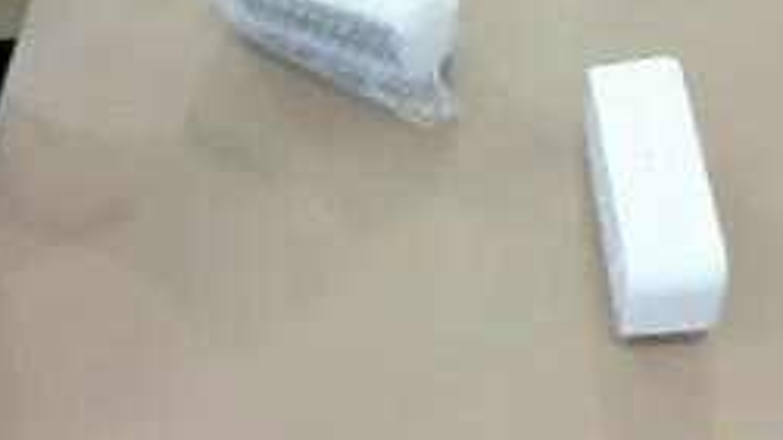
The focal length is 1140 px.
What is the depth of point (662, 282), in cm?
50.4
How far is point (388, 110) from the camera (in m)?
0.653
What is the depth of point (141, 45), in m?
0.703
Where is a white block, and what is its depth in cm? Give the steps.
Location: (650, 173)
Endpoints: (632, 64), (678, 331)
Span in pixels = sqrt((678 - 632)^2 + (331 - 64)^2) = 271 px
True span ≈ 13.7 cm
Depth = focal length * true span / span in pixels = 1140 * 13.7 / 271 = 57.6 cm
